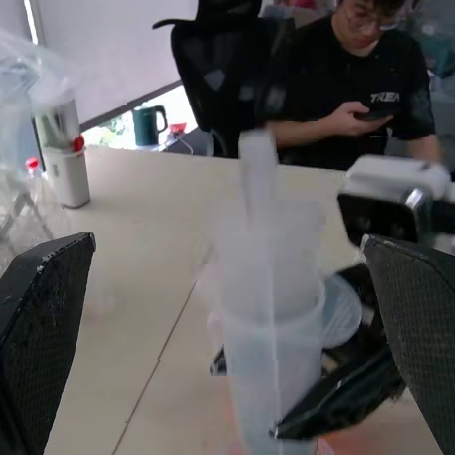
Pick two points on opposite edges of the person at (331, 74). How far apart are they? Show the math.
Physical size ≈ 43.5 cm
Edges: (265, 79), (427, 67)
Apparent size = sqrt((427 - 265)^2 + (79 - 67)^2) = 162 px
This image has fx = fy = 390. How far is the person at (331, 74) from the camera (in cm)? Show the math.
Distance = focal length * physical size / apparent size = 390 * 43.5 / 162 = 104.7 cm
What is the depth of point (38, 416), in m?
0.068
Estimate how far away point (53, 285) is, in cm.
7.5
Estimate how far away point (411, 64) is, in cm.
103.8
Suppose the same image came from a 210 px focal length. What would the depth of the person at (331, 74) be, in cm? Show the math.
Distance = focal length * physical size / apparent size = 210 * 43.5 / 162 = 56.4 cm
